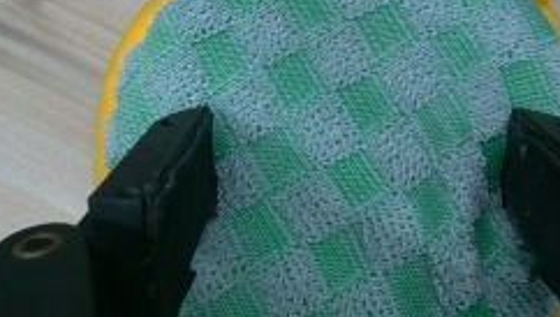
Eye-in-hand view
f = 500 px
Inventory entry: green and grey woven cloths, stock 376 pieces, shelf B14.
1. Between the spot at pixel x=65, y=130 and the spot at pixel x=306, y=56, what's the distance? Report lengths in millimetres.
72 millimetres.
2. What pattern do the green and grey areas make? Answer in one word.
Checkered
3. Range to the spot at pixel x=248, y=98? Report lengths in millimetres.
105 millimetres.
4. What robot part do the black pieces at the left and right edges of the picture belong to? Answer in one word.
Gripper
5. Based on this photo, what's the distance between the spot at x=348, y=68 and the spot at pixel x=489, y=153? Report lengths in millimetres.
33 millimetres.
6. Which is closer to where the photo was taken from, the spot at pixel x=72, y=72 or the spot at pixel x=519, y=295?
The spot at pixel x=519, y=295.
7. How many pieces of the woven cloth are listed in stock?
The entry lists 376 pieces in stock.
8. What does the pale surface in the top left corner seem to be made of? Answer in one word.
Wood
